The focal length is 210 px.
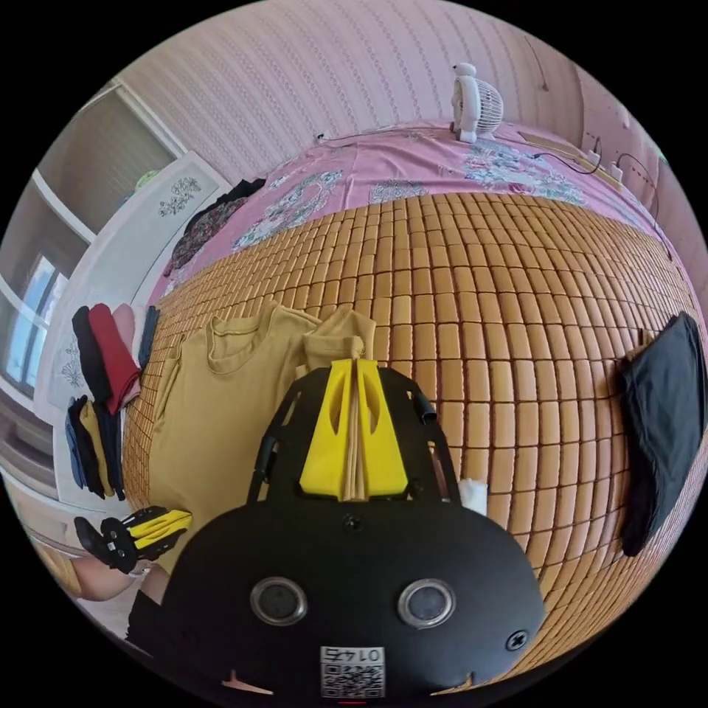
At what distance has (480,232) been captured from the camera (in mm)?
243

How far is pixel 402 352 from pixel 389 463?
0.543 feet

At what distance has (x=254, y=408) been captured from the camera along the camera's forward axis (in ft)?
0.88

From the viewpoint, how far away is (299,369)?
259mm

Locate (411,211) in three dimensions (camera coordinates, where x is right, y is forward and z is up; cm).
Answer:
(9.9, 30.8, 26.7)

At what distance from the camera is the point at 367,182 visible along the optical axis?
407 mm

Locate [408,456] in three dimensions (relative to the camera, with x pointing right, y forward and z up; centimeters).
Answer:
(1.8, 6.6, -3.3)

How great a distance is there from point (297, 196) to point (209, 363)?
1.885 feet

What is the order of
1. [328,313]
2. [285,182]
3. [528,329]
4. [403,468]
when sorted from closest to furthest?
1. [403,468]
2. [528,329]
3. [328,313]
4. [285,182]

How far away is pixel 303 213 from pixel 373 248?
0.997ft

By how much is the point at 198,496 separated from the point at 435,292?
48.1 centimetres

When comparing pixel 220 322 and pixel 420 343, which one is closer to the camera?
pixel 420 343

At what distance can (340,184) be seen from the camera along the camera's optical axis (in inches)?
17.90

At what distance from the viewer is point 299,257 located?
355 mm

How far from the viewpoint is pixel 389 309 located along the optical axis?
0.24 metres

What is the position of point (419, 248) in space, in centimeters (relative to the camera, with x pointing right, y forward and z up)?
(9.2, 26.6, 16.1)

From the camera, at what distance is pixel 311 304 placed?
296 millimetres

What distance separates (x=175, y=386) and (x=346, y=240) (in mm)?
489

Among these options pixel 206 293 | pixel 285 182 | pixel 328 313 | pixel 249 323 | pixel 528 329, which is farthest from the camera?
pixel 285 182

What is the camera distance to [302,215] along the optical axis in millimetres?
442

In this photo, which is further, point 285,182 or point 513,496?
point 285,182

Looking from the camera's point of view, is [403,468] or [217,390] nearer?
[403,468]

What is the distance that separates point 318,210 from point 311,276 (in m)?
0.25
